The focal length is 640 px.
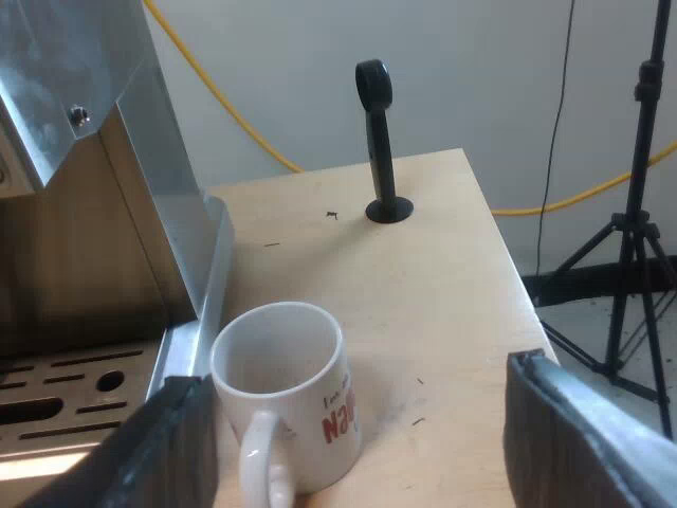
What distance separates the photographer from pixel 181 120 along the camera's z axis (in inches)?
46.91

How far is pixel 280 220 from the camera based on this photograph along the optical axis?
0.685 m

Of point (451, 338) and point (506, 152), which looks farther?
point (506, 152)

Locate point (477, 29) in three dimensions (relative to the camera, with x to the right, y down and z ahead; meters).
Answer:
(0.221, -0.404, 1.109)

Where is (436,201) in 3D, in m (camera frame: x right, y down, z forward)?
(0.092, -0.067, 0.676)

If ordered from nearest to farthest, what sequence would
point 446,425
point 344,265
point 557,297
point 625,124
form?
point 446,425 < point 344,265 < point 625,124 < point 557,297

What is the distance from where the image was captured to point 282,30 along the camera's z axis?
1098mm

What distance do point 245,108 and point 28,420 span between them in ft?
2.763

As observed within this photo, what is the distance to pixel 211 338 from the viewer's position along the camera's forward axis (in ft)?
1.640

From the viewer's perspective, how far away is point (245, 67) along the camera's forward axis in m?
1.132

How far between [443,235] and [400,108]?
2.042 feet

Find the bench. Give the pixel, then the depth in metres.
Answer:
(422,275), 0.580 metres

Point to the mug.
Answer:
(280,392)

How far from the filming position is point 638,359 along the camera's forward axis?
1466 mm

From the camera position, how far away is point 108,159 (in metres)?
0.415

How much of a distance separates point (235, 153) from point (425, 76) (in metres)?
0.385

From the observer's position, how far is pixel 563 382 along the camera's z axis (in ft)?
0.332

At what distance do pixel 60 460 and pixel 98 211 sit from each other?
161mm

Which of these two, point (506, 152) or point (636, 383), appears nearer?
point (506, 152)
